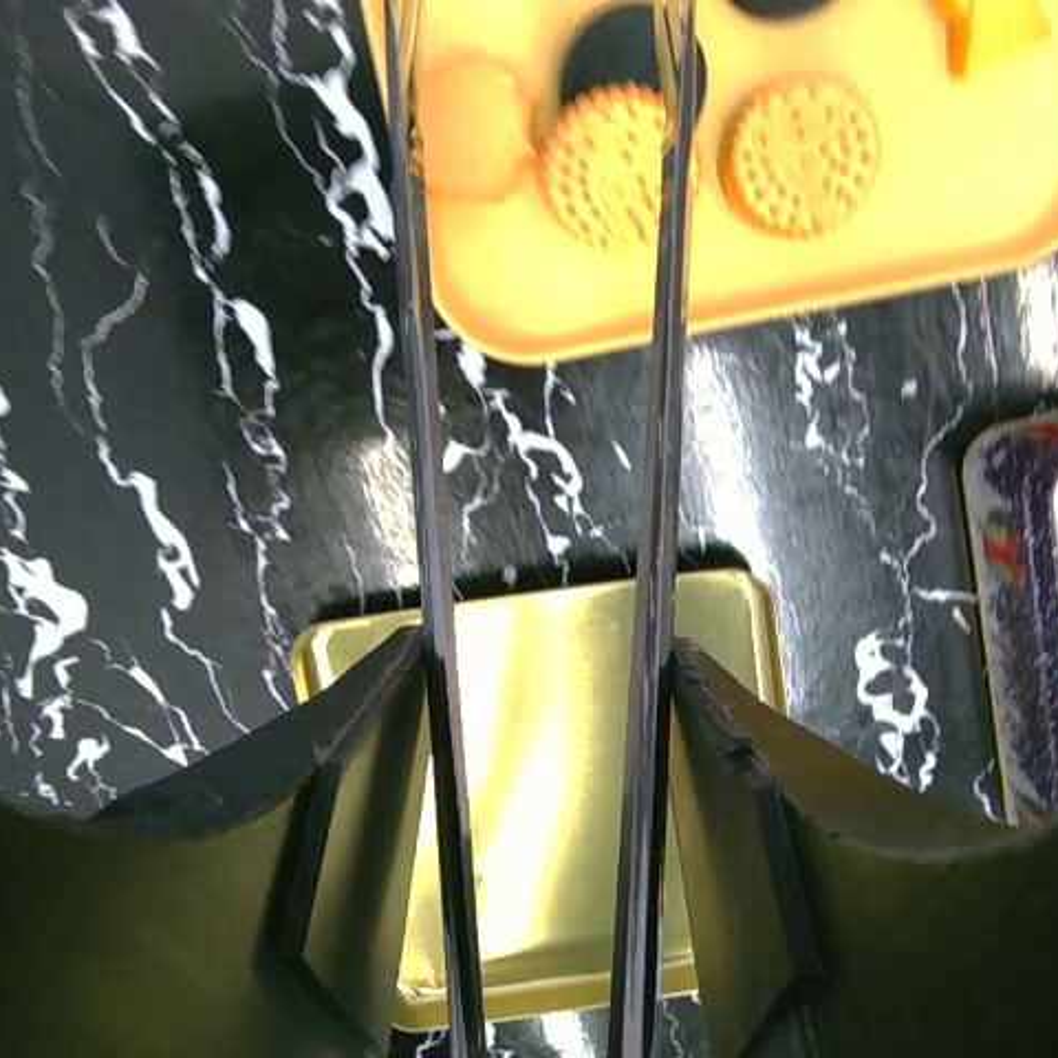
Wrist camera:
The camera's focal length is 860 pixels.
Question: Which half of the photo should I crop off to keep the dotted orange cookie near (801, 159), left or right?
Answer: Left.

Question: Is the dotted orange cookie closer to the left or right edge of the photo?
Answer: Right.

